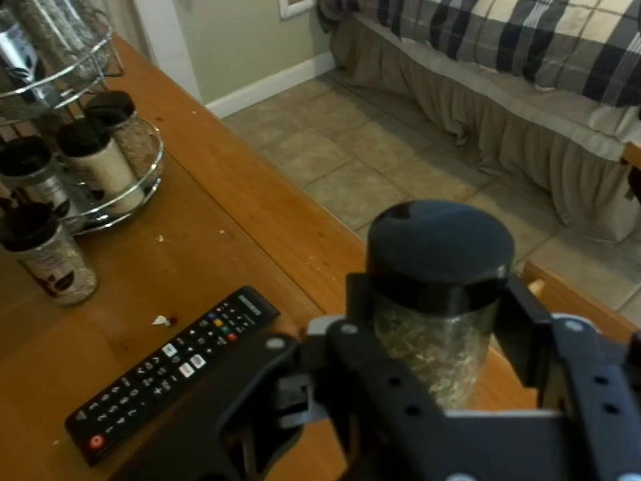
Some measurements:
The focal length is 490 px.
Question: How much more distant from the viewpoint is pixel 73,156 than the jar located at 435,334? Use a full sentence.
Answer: From the camera, pixel 73,156 is more distant than the jar located at 435,334 by 12.0 inches.

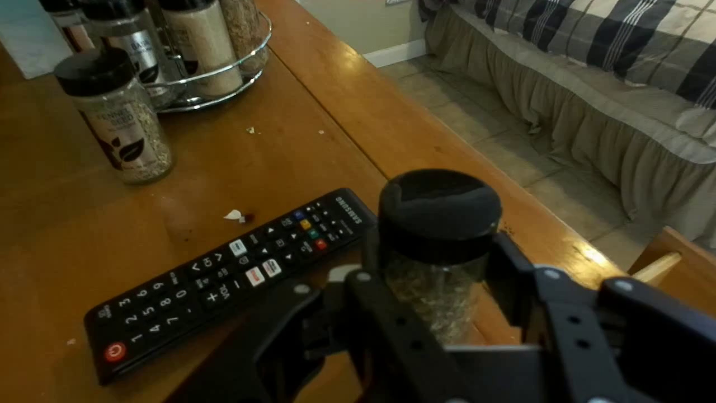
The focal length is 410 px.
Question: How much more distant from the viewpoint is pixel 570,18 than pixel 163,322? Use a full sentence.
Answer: From the camera, pixel 570,18 is more distant than pixel 163,322 by 47.2 inches.

